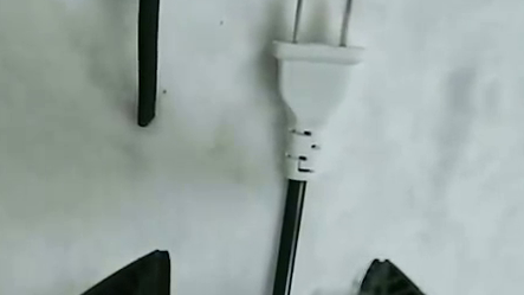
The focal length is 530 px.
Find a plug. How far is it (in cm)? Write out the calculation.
Position in the image: (312, 69)
Edge pixels: (280, 65), (345, 92)
Apparent size = sqrt((345 - 280)**2 + (92 - 65)**2) = 70 px
Actual size ~ 2.0 cm
Depth = focal length * actual size / apparent size = 530 * 2.0 / 70 = 15.1 cm
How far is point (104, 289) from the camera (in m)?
0.116
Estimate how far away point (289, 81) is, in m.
0.151
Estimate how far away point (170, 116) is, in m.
0.157
